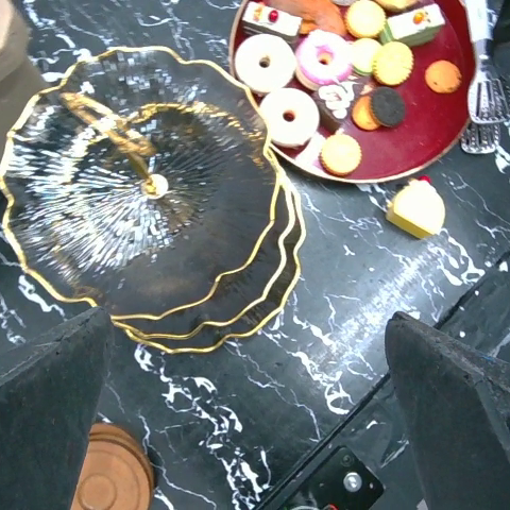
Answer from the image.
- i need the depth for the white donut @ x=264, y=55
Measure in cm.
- 53.1 centimetres
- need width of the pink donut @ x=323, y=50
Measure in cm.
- 6.2 centimetres
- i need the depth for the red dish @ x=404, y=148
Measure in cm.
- 55.4 centimetres
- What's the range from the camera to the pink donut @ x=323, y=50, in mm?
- 533 millimetres
